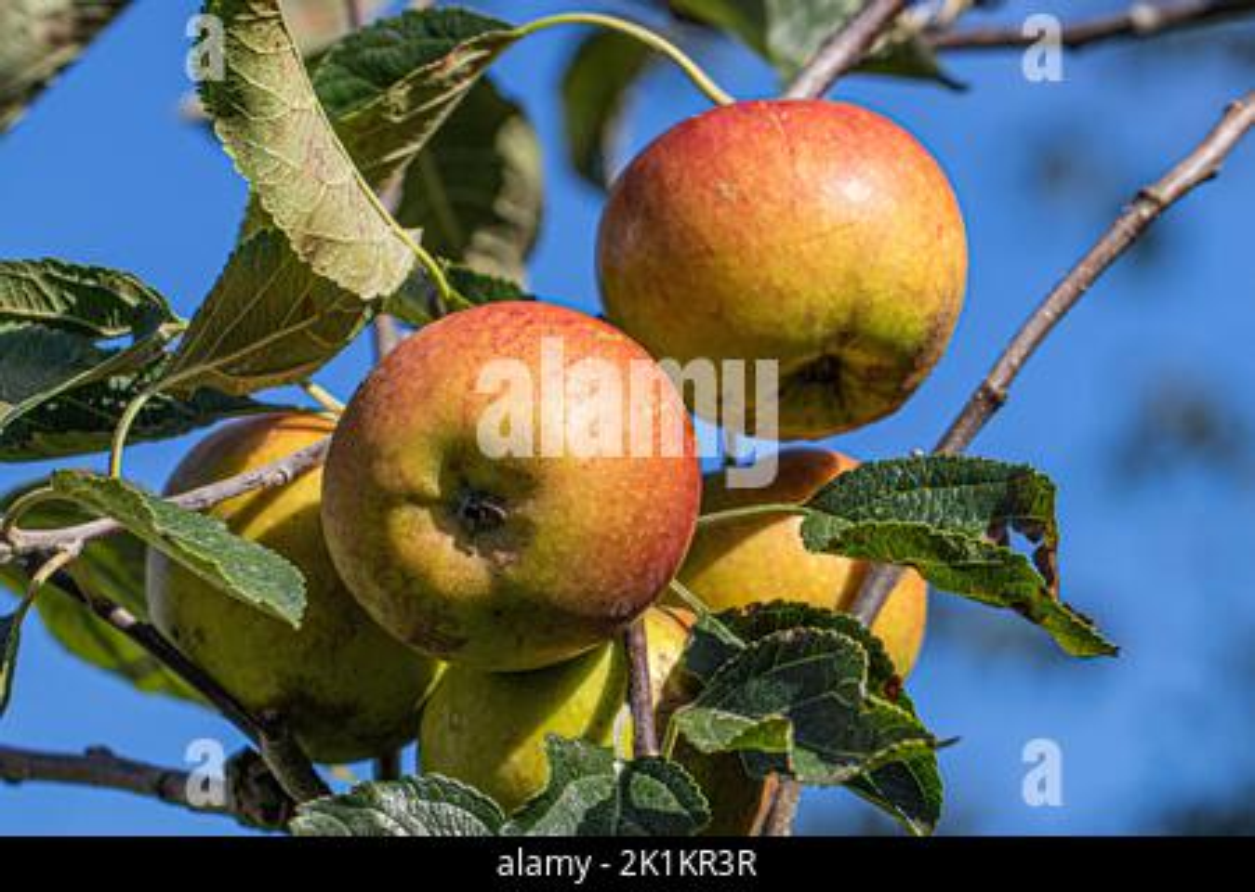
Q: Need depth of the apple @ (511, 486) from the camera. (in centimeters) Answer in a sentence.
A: The depth of the apple @ (511, 486) is 55.1 cm.
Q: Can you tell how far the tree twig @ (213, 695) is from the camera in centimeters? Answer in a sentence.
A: The tree twig @ (213, 695) appears at a camera distance of 60.6 cm.
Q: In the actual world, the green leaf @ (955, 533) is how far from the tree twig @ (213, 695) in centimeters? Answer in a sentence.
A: The real-world distance between the green leaf @ (955, 533) and the tree twig @ (213, 695) is approximately 16.0 cm.
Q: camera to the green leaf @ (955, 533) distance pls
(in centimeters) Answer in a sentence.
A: The green leaf @ (955, 533) sits 55.4 cm from the camera.
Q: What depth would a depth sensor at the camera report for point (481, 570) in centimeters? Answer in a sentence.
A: As far as I can tell, point (481, 570) is 55.0 cm from the camera.
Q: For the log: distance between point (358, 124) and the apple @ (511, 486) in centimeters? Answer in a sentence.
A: Going straight from point (358, 124) to the apple @ (511, 486) covers 12.6 cm.
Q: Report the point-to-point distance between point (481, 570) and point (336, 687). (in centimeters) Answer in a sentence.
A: distance from point (481, 570) to point (336, 687) is roughly 7.3 cm
